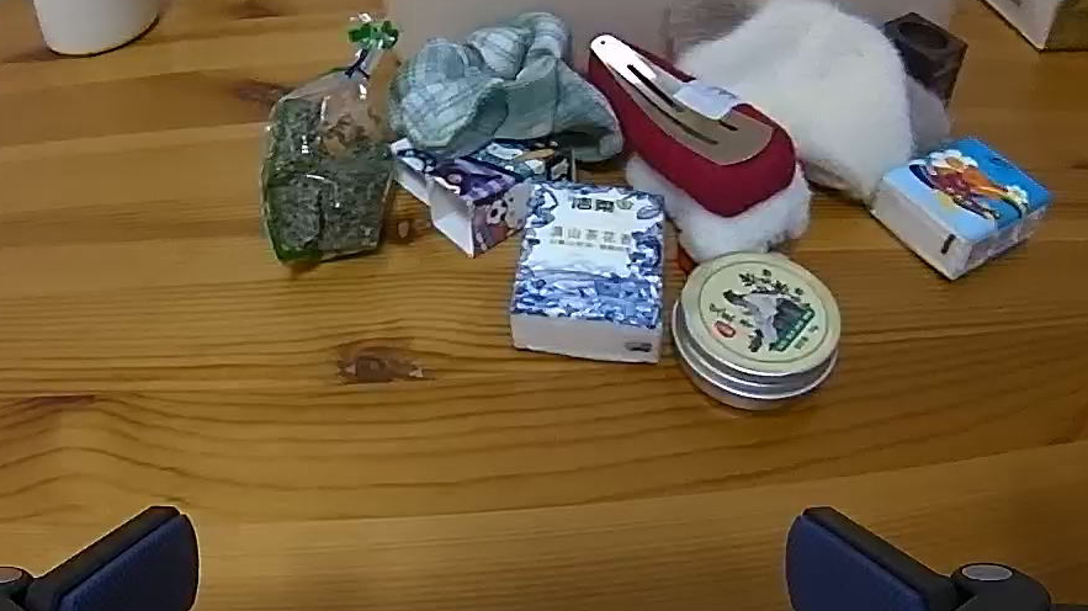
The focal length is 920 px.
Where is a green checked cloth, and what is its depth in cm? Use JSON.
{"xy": [505, 81], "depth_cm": 31.6}
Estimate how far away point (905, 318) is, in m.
0.306
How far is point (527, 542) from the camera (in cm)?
24.7
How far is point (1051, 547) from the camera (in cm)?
23.8
